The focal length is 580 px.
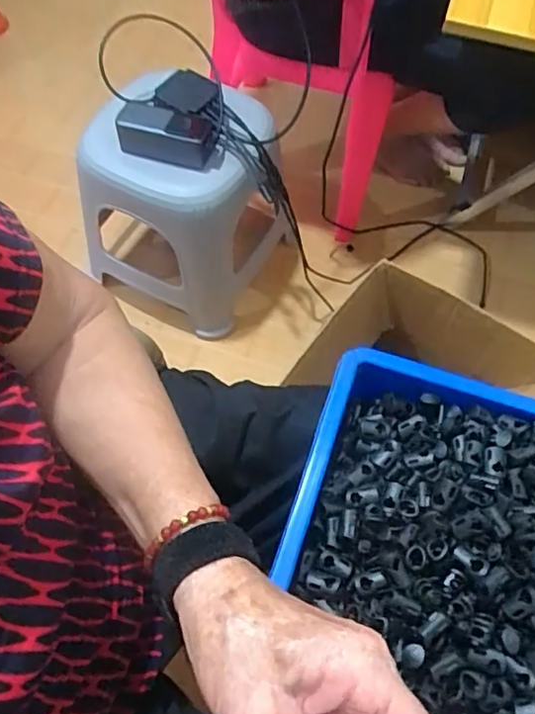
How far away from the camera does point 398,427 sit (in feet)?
1.298

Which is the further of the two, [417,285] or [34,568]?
[417,285]

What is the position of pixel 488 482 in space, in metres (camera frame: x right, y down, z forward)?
(0.135, 0.077, 0.359)

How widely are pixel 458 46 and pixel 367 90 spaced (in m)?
0.188

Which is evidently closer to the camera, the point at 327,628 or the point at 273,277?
the point at 327,628

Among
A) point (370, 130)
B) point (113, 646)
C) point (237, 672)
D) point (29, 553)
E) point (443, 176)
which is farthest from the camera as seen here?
point (443, 176)

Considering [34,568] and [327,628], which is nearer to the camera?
[327,628]

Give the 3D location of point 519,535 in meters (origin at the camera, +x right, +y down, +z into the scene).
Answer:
(0.139, 0.099, 0.324)

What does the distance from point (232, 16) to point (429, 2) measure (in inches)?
12.04

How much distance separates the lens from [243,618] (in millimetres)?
264

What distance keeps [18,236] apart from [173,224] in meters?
0.557

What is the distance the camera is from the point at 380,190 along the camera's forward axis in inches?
50.12

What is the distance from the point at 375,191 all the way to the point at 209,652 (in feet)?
3.819

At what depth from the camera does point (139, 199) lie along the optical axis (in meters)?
0.855

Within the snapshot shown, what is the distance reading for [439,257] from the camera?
1.172 m

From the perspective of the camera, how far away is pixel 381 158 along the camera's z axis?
121.6cm

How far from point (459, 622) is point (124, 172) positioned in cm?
74.0

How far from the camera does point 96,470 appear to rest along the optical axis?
34.6 centimetres

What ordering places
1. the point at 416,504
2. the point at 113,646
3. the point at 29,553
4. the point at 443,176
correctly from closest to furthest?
the point at 29,553
the point at 416,504
the point at 113,646
the point at 443,176

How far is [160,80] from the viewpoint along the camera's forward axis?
0.863 metres

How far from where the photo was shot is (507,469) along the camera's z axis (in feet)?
1.194

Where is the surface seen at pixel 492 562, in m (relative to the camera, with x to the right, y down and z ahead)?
(0.126, 0.114, 0.327)

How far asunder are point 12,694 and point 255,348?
0.814 m
